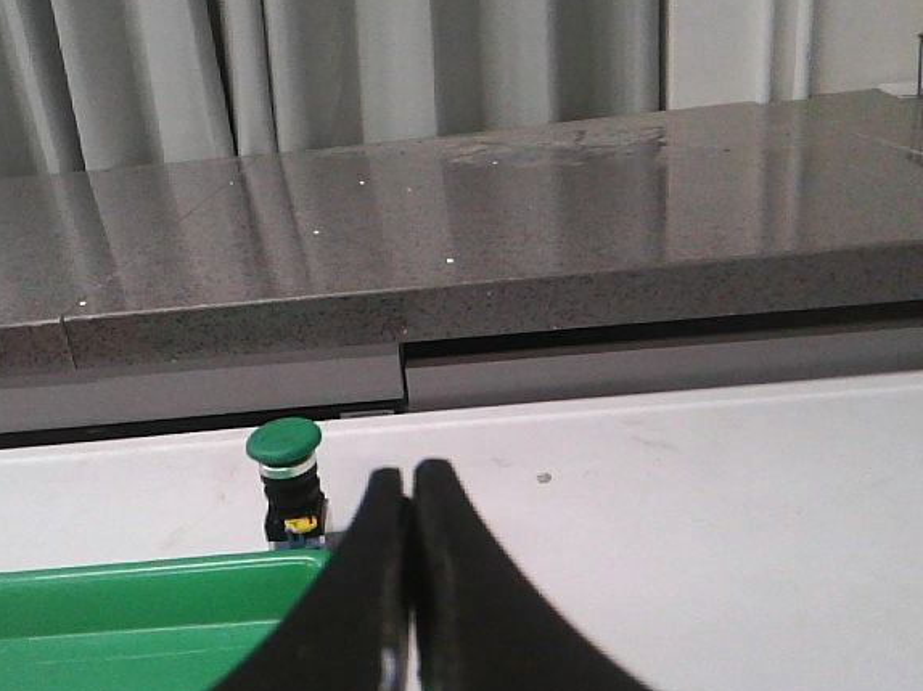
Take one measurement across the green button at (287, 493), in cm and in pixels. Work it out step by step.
Actual size ≈ 6.5 cm
Edges: (282, 418), (291, 546)
Apparent size = √((291 - 282)² + (546 - 418)²) = 128 px
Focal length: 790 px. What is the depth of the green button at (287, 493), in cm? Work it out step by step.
Depth = focal length · actual size / apparent size = 790 · 6.5 / 128 = 40.1 cm
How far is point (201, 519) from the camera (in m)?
0.47
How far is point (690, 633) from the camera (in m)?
0.35
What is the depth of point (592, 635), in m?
0.36
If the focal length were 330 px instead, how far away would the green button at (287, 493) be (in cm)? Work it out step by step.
Depth = focal length · actual size / apparent size = 330 · 6.5 / 128 = 16.8 cm
